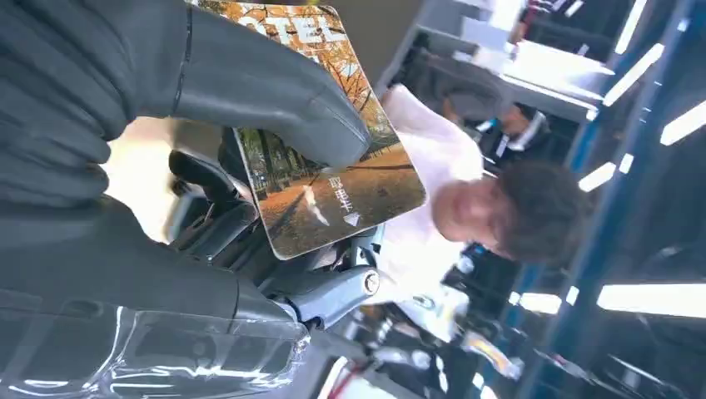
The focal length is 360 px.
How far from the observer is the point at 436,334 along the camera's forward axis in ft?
6.468

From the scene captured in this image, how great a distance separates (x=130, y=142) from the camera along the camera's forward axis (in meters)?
0.397

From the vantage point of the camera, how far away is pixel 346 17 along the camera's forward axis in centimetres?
36.4

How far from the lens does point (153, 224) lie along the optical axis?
0.472m

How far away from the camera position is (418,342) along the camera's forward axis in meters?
2.115

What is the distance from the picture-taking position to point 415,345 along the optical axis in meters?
2.112

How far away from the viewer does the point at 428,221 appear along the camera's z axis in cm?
77.8

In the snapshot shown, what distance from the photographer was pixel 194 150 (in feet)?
1.348
